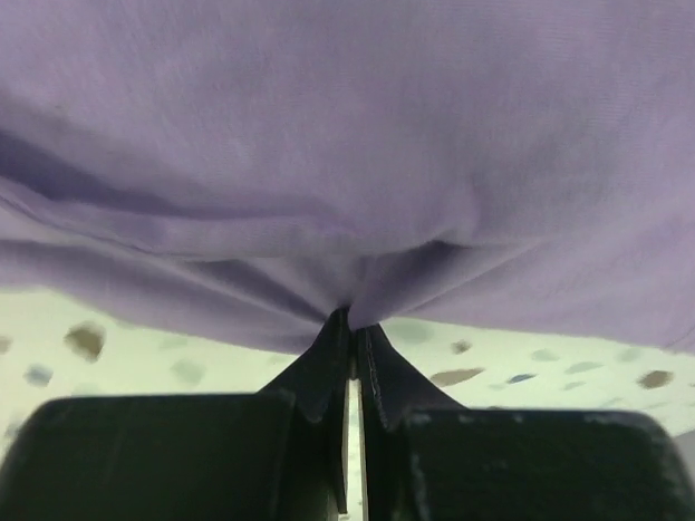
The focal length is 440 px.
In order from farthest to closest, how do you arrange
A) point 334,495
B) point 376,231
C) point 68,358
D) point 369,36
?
point 68,358
point 376,231
point 369,36
point 334,495

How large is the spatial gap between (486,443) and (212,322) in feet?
0.413

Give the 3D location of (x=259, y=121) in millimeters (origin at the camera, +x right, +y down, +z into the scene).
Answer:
(-20, -32, 101)

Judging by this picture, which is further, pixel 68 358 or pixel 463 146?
pixel 68 358

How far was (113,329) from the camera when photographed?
14.5cm

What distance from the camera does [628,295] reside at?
15.0 centimetres

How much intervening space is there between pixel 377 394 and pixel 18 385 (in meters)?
0.157

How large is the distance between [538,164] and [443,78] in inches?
1.42

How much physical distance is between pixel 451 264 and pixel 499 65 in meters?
0.057

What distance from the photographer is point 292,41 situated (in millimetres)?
88

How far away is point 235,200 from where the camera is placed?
0.114 meters

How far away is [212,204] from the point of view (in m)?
0.115

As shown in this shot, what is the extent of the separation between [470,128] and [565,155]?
1.08 inches

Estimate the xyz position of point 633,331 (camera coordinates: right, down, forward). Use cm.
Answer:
(11.2, 2.8, 16.8)

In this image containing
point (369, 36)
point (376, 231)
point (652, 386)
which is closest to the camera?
point (369, 36)

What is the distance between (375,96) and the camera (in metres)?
0.098

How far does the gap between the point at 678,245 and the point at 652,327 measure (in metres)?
0.047

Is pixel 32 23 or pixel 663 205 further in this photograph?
pixel 663 205

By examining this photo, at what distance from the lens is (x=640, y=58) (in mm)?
94

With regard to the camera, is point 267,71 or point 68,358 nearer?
point 267,71

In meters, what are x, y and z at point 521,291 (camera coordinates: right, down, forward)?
(0.058, 0.010, 0.143)

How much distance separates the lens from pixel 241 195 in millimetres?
113

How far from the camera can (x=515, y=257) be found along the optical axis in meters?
0.132
